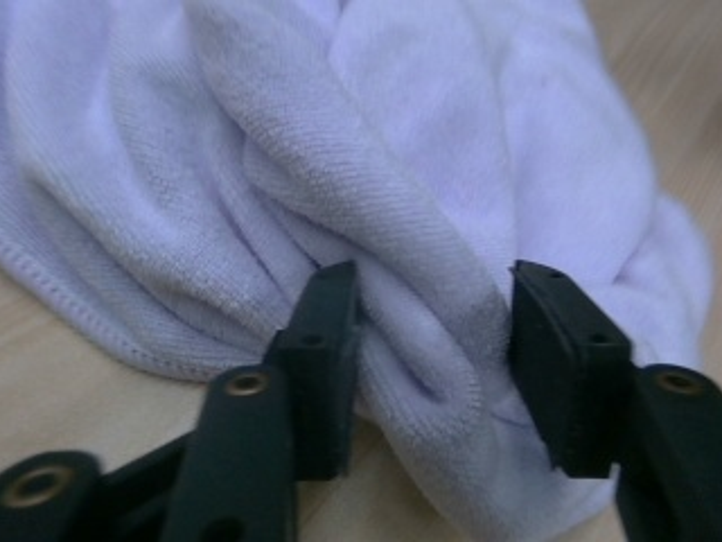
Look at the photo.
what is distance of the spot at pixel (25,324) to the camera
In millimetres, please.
Roughly 122 millimetres.
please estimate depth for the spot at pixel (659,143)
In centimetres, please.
The camera is 24.7 centimetres from the spot at pixel (659,143).
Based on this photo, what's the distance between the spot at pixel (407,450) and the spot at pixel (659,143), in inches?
~9.5 inches
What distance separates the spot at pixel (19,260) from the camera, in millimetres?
105 millimetres from the camera.
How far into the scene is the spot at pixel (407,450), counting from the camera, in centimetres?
Depth: 8.7 centimetres.
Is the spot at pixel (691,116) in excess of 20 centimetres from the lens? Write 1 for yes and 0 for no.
1
